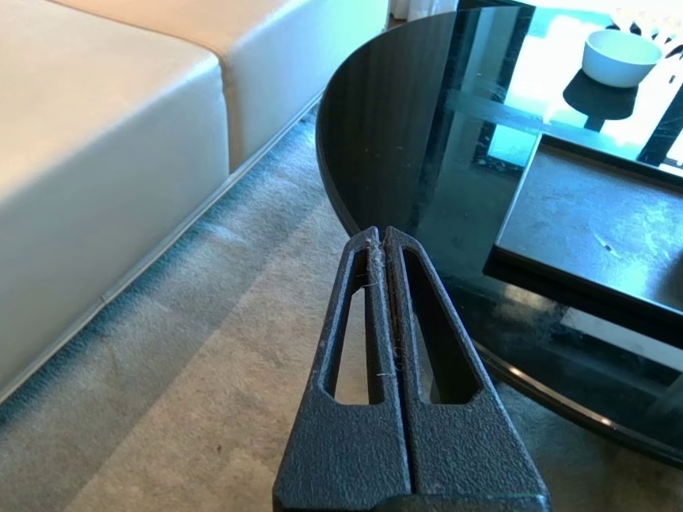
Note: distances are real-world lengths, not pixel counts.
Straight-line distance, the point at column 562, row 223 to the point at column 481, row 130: 0.196 m.
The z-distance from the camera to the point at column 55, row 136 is 0.659 m.
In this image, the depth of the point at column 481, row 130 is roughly 0.700 m.
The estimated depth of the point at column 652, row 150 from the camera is 0.704 m.
